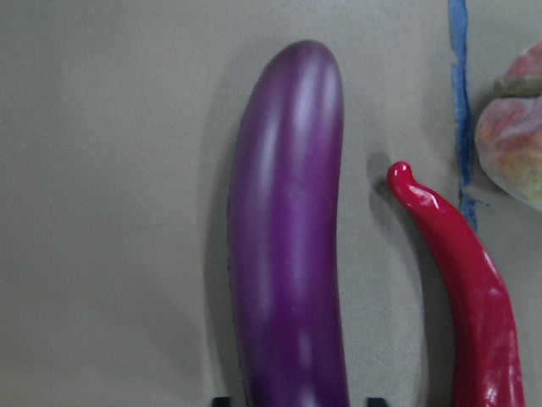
closer one? the spot at column 115, row 15 / the eggplant at column 289, row 237
=> The eggplant at column 289, row 237.
Can you tell how far the spot at column 290, row 359 is from the camera in cm?
=> 13.8 centimeters.
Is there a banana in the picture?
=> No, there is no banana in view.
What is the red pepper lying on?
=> A plain grey surface.
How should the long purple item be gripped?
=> Grip it gently around the middle so its smooth skin doesn't get bruised.
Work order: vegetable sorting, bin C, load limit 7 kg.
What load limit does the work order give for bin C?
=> 7 kg
